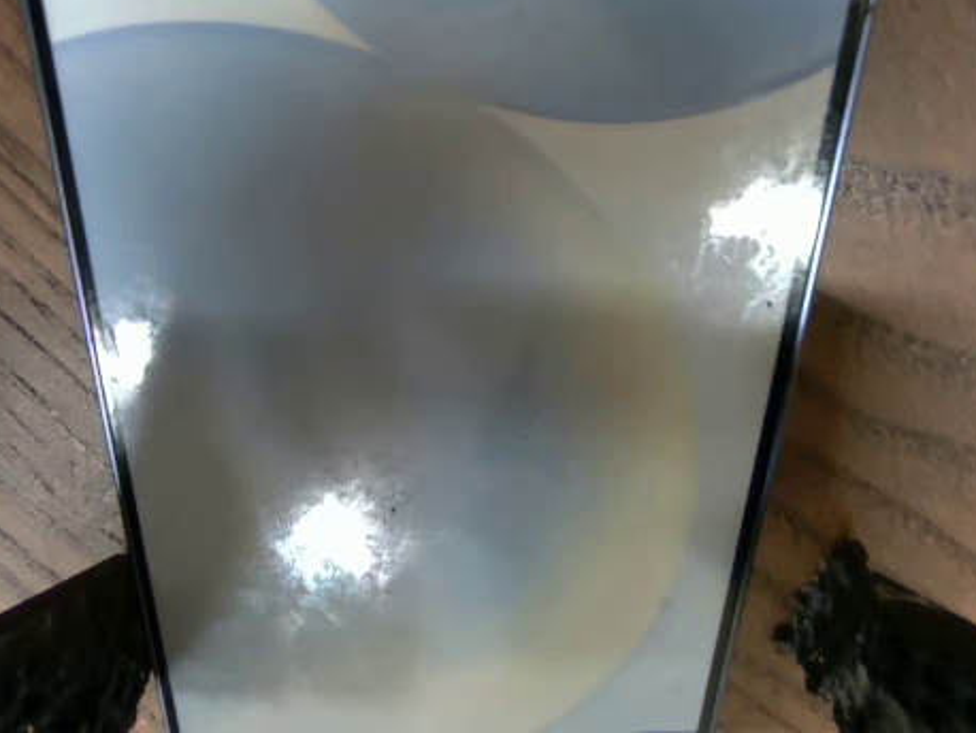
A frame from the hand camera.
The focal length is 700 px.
Query: Would you say the phone seen at (448, 182) is less than 0.04 meters from the gripper's fingertips?
Result: no
